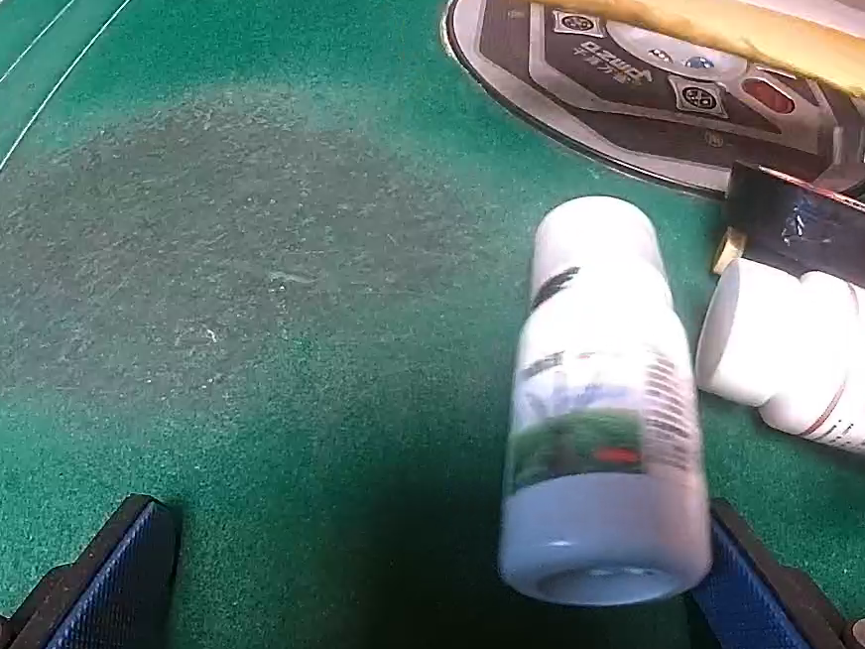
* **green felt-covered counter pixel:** <160, 255>
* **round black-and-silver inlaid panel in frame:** YES
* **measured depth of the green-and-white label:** 9 centimeters
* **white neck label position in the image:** Not visible
